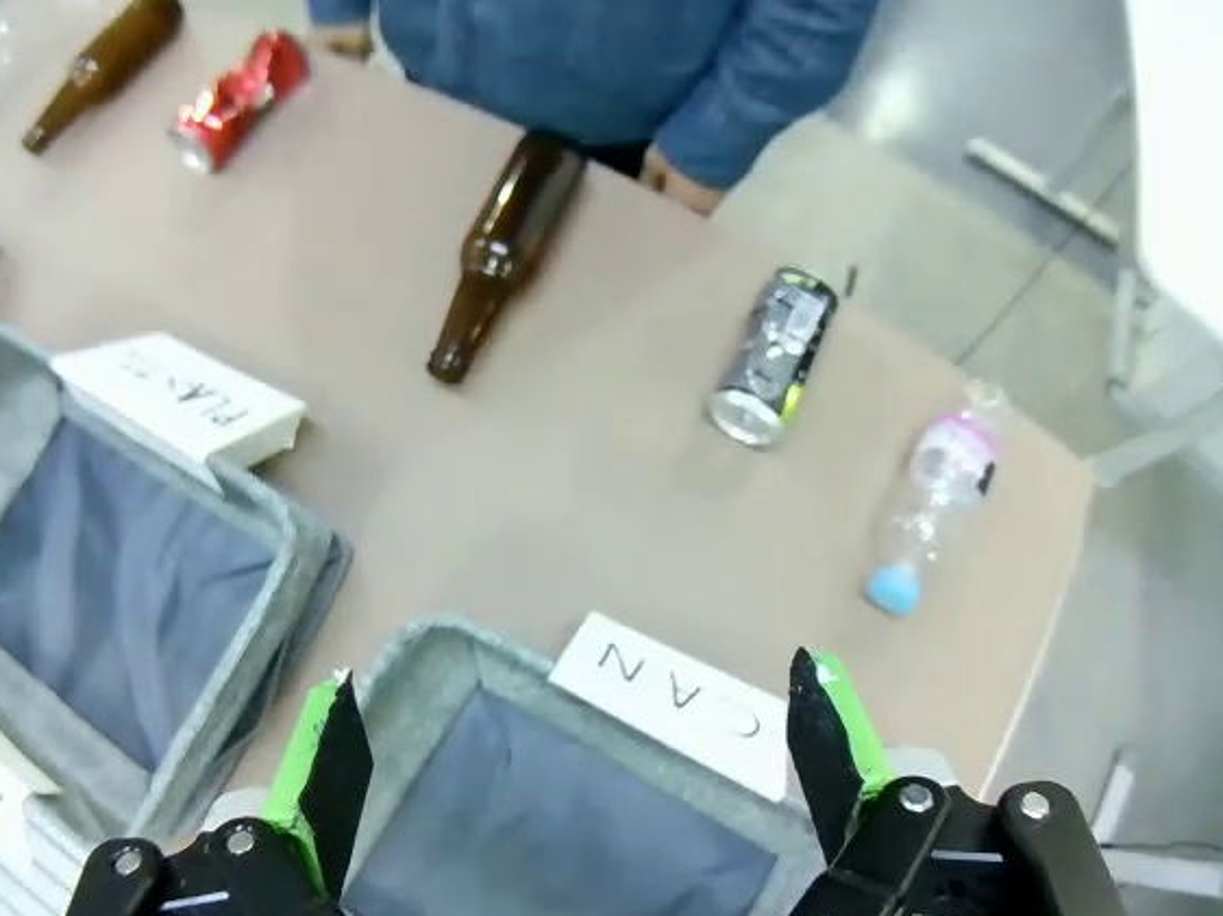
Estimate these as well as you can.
Rejecting the object shown lower in the frame, which of the red can seen at <240, 96> or the dark can seen at <773, 357> would be chosen?
the red can
If you stuck a marker halfway between the dark can seen at <773, 357> and the red can seen at <240, 96>, which side of the marker would the dark can seen at <773, 357> be on, right or left?
right
Is this statement false or true: the dark can seen at <773, 357> is not to the left of the red can seen at <240, 96>?
true
